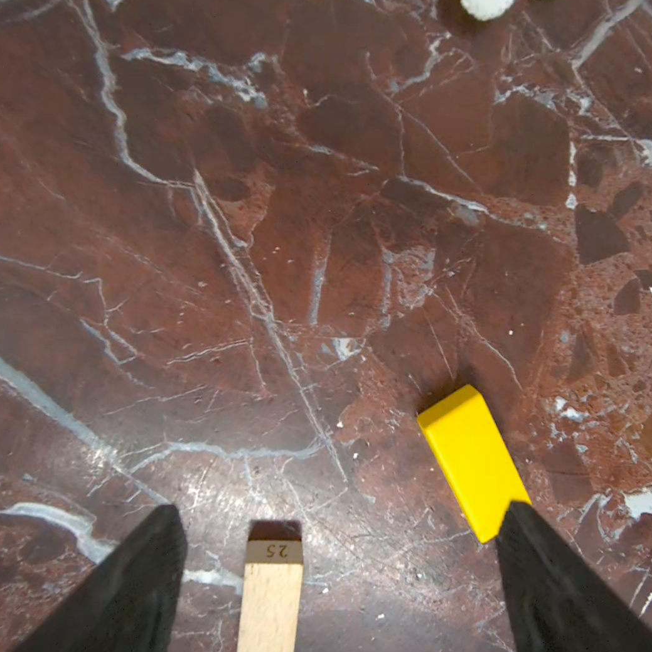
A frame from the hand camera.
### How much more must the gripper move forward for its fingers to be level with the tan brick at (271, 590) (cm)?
4.2 centimeters

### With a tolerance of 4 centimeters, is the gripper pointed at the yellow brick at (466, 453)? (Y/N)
N

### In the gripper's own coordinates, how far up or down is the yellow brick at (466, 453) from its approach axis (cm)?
5.5 centimeters down

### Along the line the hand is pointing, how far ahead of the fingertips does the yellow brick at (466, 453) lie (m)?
0.071 meters

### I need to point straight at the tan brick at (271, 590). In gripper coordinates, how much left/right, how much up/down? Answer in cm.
3.0 centimeters to the left / 9.9 centimeters down

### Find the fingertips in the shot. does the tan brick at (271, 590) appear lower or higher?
lower

